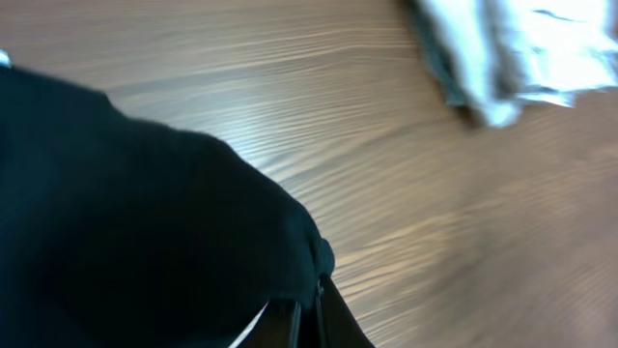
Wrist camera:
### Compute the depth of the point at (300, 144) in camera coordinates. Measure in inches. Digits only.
13.0

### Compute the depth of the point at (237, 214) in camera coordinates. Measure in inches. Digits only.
11.8

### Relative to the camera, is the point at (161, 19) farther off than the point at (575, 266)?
no

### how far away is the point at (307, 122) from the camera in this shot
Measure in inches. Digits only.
13.2

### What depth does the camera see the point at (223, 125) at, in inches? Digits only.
11.9

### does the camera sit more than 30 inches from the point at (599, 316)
no

